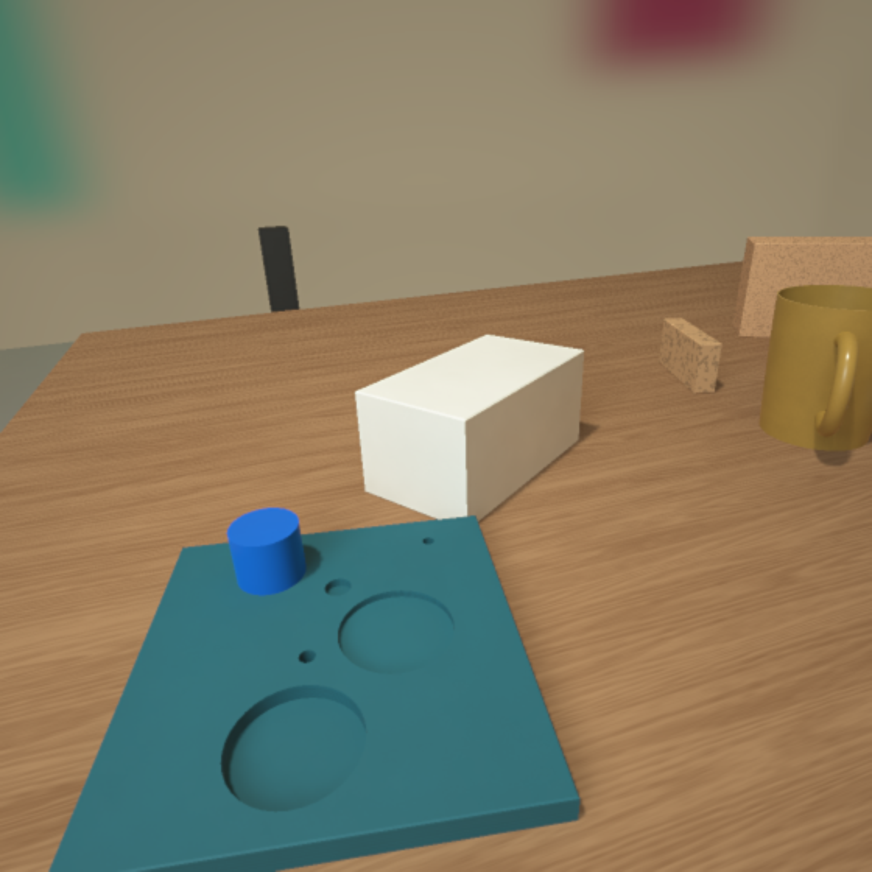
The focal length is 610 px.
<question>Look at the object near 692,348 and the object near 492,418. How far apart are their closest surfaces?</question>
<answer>5 inches.</answer>
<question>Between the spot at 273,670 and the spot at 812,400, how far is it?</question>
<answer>14 inches.</answer>
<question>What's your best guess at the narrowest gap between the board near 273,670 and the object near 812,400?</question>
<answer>8 inches.</answer>
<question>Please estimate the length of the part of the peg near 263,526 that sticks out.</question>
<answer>1 inch.</answer>
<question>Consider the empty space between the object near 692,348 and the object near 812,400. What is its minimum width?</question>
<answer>2 inches.</answer>
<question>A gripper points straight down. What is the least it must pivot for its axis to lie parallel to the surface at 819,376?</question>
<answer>3°.</answer>
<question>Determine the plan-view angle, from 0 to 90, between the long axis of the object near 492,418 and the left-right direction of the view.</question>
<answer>52°.</answer>
